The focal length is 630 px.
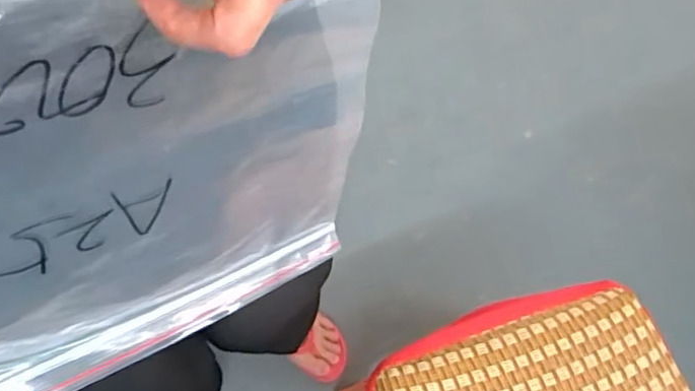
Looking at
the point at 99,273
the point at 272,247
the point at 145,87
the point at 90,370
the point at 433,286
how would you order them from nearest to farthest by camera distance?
1. the point at 145,87
2. the point at 99,273
3. the point at 90,370
4. the point at 272,247
5. the point at 433,286

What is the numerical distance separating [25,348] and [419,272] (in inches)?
32.86

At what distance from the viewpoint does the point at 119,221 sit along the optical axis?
331mm

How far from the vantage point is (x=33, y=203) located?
295 millimetres

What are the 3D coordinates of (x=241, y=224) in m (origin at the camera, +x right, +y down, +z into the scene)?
(-0.066, 0.019, 0.402)

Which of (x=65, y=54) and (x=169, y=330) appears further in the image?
(x=169, y=330)

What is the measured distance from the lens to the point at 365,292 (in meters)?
1.15

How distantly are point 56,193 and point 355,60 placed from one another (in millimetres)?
162

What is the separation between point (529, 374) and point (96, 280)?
409mm

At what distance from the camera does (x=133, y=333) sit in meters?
0.42

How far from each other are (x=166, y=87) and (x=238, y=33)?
3.36 inches

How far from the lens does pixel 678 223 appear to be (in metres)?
1.26

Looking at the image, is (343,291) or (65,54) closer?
(65,54)

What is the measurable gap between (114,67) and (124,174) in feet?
0.20

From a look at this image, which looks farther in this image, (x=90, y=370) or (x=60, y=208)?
(x=90, y=370)

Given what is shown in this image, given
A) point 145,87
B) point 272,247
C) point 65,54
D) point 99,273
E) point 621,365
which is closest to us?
point 65,54

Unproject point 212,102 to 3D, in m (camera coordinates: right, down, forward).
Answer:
(-0.064, -0.045, 0.308)

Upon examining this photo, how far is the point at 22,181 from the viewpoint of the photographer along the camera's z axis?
283mm

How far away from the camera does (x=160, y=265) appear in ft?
1.24

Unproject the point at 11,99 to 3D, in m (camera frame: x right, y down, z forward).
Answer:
(-0.129, -0.037, 0.253)

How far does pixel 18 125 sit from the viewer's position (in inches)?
10.31

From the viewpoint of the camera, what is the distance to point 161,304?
43.3 cm

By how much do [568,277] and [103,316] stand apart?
963mm
